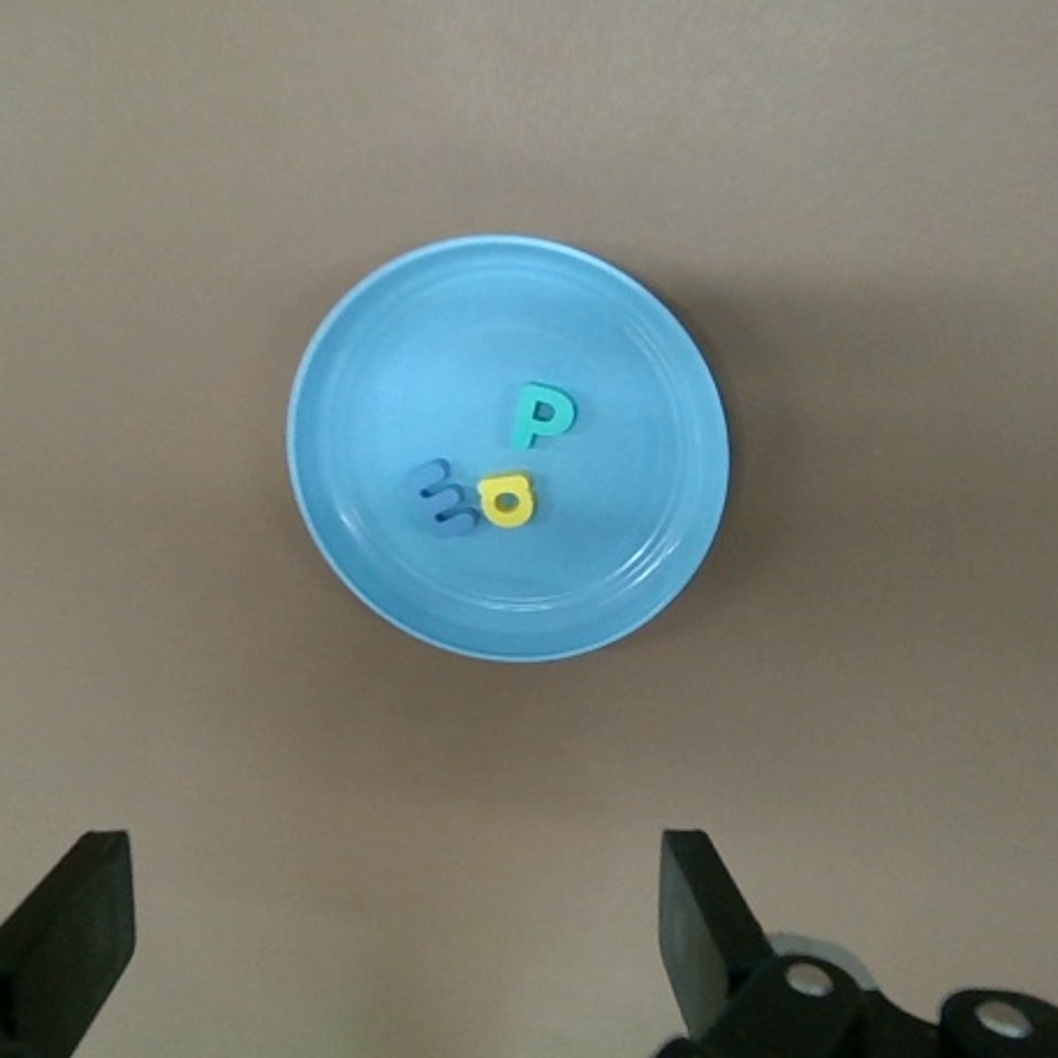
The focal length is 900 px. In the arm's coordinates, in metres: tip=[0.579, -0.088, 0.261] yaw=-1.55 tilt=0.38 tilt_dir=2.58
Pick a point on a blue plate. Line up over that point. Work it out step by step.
Blue plate: at (612, 341)
Going straight down, the gripper lands at: (558, 426)
Error right in the image ≈ 0.021 m
Error up in the image ≈ 0.037 m
Image right, in the arm's axes = (cos(yaw), sin(yaw)) = (cos(-1.55), sin(-1.55)) = (0.021, -1.000)
Image up, in the arm's axes = (-sin(yaw), cos(yaw)) = (1.000, 0.021)
Move = error right × image right + error up × image up = 0.021 × (0.021, -1.000) + 0.037 × (1.000, 0.021) = (0.037, -0.020) m
Goal = tip + move = (0.579, -0.088) + (0.037, -0.020) = (0.616, -0.108) m
Distance to move = √(0.037² + (-0.020)²) = 0.042 m
Lined up before the move (within 0.02 m)? 0.042 ≥ 0.02, so no
